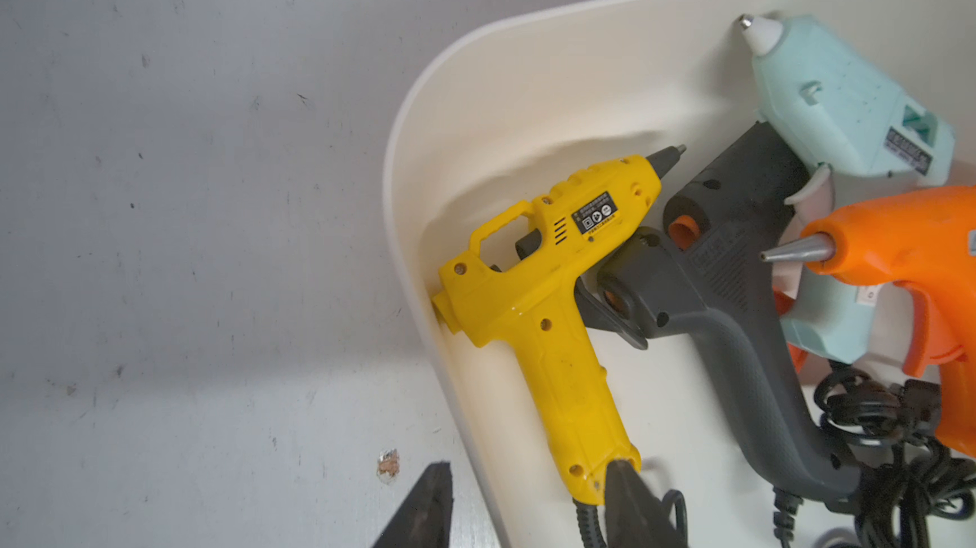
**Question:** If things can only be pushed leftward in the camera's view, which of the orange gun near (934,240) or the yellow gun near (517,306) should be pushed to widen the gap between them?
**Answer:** The yellow gun.

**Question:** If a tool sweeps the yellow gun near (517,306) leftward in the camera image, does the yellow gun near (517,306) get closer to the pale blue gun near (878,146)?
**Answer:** No.

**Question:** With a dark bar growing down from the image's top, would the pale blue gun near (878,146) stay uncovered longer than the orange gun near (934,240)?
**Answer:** No.

